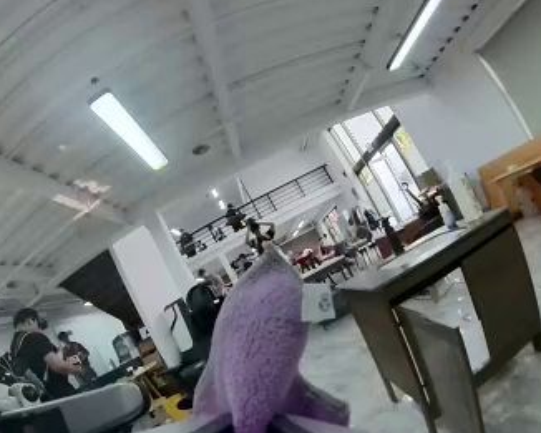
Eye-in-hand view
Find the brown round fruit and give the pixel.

I'd need a view that shows the brown round fruit, and this one doesn't.

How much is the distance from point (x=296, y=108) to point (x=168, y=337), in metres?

about 4.08 m

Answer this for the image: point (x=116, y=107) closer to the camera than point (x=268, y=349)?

no

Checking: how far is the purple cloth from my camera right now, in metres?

about 0.09 m

